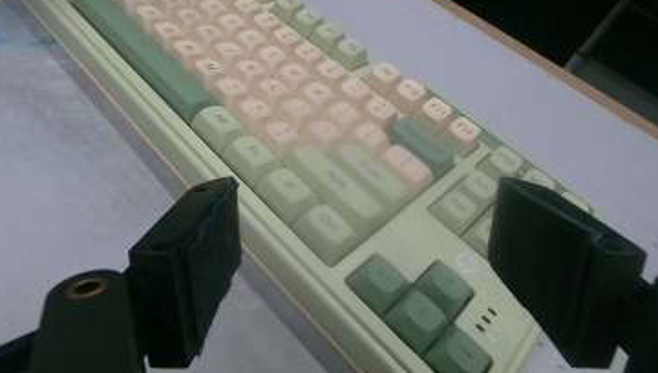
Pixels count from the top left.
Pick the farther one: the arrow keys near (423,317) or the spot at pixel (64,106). The farther one is the spot at pixel (64,106).
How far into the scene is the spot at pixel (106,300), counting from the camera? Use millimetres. Around 64 mm.
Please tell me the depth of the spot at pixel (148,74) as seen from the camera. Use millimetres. 196 mm.
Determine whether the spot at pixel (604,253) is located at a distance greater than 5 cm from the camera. Yes
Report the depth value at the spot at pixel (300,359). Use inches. Roughly 5.8 in.
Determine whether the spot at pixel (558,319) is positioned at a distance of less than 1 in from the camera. No
